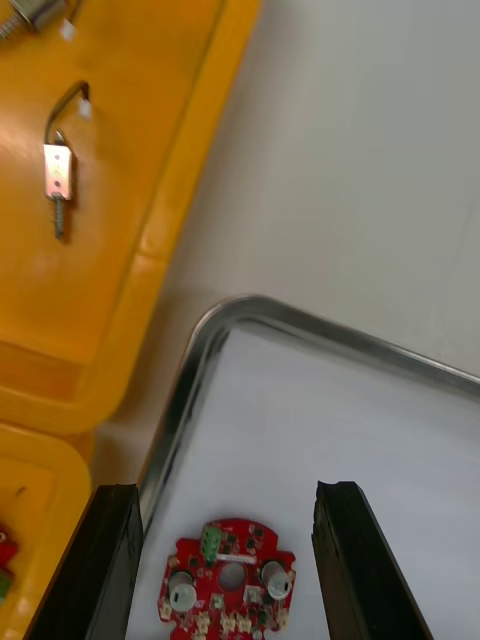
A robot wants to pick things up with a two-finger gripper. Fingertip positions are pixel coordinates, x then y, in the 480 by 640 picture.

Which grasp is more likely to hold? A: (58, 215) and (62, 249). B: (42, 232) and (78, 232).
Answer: B

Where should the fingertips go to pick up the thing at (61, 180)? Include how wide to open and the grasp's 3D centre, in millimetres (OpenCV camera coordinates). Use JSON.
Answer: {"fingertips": [[30, 194], [93, 197]], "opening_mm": 35, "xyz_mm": [-101, -68, 234]}

